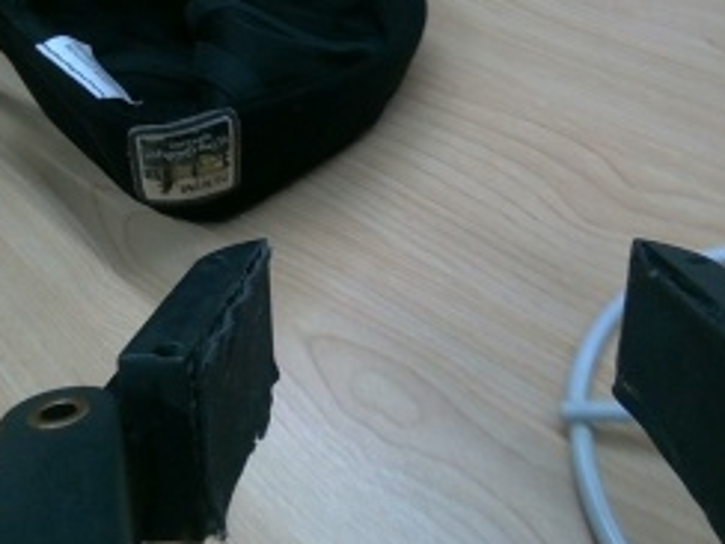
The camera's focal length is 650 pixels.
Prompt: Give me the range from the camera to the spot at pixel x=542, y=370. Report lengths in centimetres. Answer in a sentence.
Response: From where the picture was taken, the spot at pixel x=542, y=370 is about 18.1 cm away.

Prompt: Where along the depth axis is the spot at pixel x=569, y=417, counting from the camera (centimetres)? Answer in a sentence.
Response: The distance from the camera to the spot at pixel x=569, y=417 is 16.7 cm.

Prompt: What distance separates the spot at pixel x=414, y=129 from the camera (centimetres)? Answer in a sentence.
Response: The spot at pixel x=414, y=129 lies at roughly 26.3 cm from the camera.

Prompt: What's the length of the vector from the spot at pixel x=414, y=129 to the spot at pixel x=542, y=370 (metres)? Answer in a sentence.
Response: The Euclidean distance from the spot at pixel x=414, y=129 to the spot at pixel x=542, y=370 measures 0.123 m.

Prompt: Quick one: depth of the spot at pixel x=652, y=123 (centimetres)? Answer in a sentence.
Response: The camera sees the spot at pixel x=652, y=123 at a depth of 24.6 cm.

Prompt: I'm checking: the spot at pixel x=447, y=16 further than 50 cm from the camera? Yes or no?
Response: No

